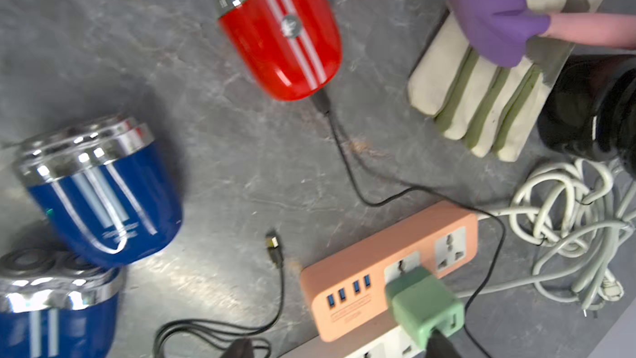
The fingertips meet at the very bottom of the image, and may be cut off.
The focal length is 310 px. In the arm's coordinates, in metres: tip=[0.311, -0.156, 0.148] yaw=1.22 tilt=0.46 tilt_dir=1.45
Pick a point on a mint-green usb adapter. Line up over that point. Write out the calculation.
Mint-green usb adapter: pixel (421, 304)
Going straight down, the gripper lands at: (248, 195)
Error right in the picture ≈ 0.102 m
Error up in the picture ≈ -0.075 m
Picture right, in the arm's axes = (cos(yaw), sin(yaw)) = (cos(1.22), sin(1.22)) = (0.344, 0.939)
Picture up, in the arm's axes = (-sin(yaw), cos(yaw)) = (-0.939, 0.344)
Move = error right × picture right + error up × picture up = 0.102 × (0.344, 0.939) + (-0.075) × (-0.939, 0.344) = (0.106, 0.070) m
Target = tip + move = (0.311, -0.156) + (0.106, 0.070) = (0.417, -0.086) m
Length of the move = √(0.106² + 0.070²) = 0.127 m
Lined up to begin with (within 0.02 m)? 0.127 ≥ 0.02, so no
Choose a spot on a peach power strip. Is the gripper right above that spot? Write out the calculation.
Peach power strip: pixel (346, 318)
Going straight down, the gripper lands at: (248, 195)
Error right in the picture ≈ 0.059 m
Error up in the picture ≈ -0.095 m
Picture right, in the arm's axes = (cos(yaw), sin(yaw)) = (cos(1.22), sin(1.22)) = (0.344, 0.939)
Picture up, in the arm's axes = (-sin(yaw), cos(yaw)) = (-0.939, 0.344)
Move = error right × picture right + error up × picture up = 0.059 × (0.344, 0.939) + (-0.095) × (-0.939, 0.344) = (0.110, 0.023) m
Target = tip + move = (0.311, -0.156) + (0.110, 0.023) = (0.421, -0.133) m
Length of the move = √(0.110² + 0.023²) = 0.112 m
Lined up (within 0.02 m)? 0.112 ≥ 0.02, so no
